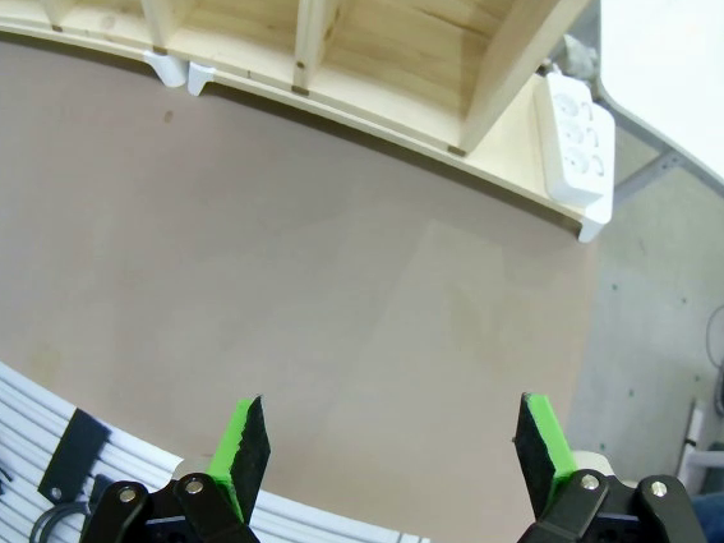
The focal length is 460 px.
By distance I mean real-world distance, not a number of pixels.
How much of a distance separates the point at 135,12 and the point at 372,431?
59.2 centimetres

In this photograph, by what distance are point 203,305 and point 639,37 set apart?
0.972 meters

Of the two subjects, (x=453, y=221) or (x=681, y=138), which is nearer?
(x=453, y=221)

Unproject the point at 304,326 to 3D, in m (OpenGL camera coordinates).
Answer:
(-0.061, -0.058, -0.491)

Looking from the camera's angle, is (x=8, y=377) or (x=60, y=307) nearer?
(x=60, y=307)

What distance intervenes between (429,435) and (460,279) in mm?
183

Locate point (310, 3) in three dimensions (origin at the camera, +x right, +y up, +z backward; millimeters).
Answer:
(-49, 245, -375)

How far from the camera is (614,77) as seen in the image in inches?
27.87

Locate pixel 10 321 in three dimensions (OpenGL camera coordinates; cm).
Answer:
(-40.9, -5.5, -42.8)

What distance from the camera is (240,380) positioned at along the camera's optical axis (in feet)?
1.519

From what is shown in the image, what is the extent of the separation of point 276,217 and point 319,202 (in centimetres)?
5.4

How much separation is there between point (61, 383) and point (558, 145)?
0.628 m

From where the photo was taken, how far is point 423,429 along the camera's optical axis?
0.480 meters

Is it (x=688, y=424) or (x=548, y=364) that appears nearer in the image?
(x=548, y=364)

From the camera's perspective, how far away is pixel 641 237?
1.717m

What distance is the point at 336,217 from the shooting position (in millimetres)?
531

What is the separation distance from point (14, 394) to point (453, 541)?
24.34 inches

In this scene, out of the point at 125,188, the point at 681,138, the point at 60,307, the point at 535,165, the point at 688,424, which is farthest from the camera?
the point at 688,424

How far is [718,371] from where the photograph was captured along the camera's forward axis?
1.629 m

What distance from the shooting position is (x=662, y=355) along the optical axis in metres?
1.583

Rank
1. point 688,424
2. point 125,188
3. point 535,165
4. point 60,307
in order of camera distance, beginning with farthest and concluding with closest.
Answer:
point 688,424 > point 535,165 > point 125,188 > point 60,307

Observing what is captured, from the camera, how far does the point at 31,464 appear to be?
1.627ft

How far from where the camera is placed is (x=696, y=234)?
71.16 inches
